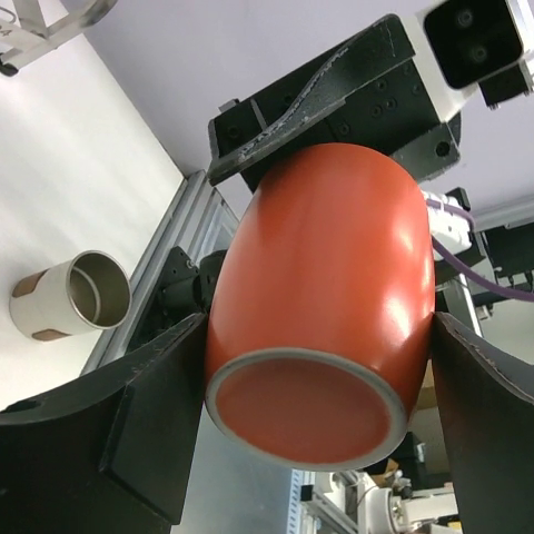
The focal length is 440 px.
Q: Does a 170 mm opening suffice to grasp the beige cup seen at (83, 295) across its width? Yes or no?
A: Yes.
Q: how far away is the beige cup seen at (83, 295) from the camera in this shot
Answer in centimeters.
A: 45.0
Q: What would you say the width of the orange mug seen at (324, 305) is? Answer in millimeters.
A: 68
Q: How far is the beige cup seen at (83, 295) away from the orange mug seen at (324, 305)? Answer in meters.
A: 0.412
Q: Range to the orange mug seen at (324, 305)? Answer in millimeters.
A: 119
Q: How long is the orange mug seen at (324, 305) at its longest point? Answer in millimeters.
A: 120
